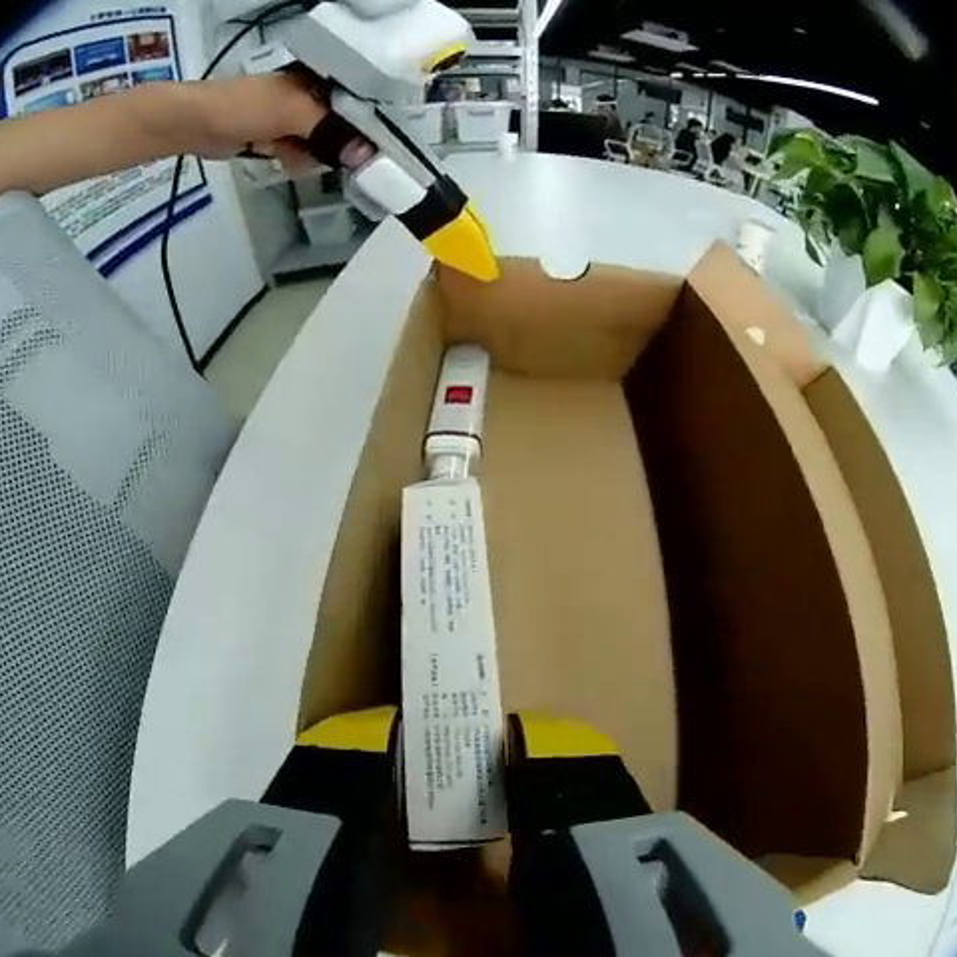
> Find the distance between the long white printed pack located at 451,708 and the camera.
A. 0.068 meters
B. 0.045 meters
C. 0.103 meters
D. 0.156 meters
C. 0.103 meters
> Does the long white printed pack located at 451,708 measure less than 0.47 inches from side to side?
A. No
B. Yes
A. No
